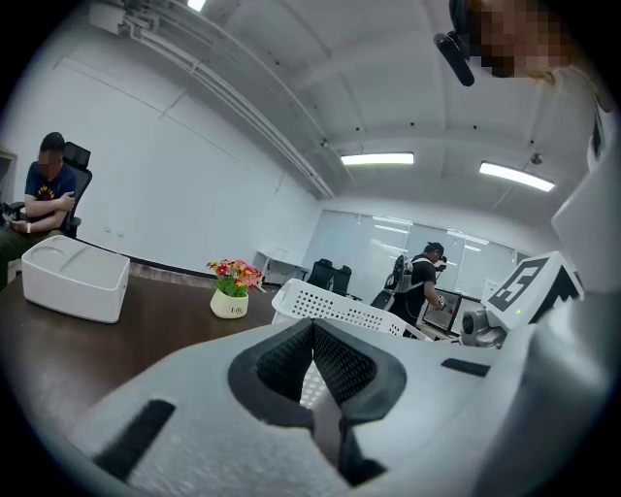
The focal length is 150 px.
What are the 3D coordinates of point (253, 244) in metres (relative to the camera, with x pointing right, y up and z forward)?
(-1.135, 0.074, 2.856)

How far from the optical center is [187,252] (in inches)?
77.40

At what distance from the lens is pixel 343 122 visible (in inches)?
93.45

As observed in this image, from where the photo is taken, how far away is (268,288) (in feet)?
10.20

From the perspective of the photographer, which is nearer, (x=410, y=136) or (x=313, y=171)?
(x=410, y=136)

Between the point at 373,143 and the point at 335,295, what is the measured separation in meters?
3.12

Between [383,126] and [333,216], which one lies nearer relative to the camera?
[383,126]

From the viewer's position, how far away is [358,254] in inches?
118.07

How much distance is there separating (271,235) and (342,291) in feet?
6.09

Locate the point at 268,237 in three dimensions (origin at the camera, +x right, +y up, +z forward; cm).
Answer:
(-88.9, 22.5, 306.5)

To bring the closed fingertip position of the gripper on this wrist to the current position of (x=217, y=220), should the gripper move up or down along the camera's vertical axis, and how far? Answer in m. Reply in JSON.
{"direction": "up", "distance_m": 0.512}

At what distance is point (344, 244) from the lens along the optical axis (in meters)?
3.23

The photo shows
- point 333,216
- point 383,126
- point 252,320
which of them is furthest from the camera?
point 333,216

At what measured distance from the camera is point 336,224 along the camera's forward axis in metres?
3.49

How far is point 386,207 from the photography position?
9.509 feet

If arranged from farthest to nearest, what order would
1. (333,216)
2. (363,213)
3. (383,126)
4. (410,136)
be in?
(333,216) > (363,213) > (383,126) > (410,136)

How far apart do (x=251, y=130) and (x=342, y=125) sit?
1781 millimetres

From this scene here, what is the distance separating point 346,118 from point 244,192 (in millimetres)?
2436

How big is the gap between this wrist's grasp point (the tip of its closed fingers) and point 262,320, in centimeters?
47.0

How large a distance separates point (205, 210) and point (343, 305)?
2528 millimetres

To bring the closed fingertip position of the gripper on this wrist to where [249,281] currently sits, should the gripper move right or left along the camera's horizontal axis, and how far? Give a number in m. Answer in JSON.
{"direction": "left", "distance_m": 0.189}

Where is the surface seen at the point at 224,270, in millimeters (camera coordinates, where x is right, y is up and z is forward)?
(-248, -66, 389)

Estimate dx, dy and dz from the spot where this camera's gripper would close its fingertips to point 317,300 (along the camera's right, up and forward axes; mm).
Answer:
(15, -101, 304)

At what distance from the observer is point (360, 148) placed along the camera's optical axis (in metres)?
2.64

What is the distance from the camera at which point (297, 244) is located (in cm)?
368.5

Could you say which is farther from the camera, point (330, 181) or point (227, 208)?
point (330, 181)

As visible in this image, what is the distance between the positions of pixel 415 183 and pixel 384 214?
99.8 centimetres
